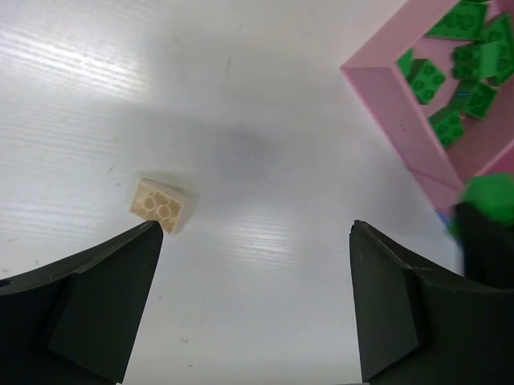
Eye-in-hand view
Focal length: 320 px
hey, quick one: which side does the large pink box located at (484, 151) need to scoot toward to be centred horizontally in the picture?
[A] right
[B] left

B

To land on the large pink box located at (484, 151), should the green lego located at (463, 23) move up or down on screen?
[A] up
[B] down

B

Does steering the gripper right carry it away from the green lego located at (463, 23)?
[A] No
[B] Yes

A

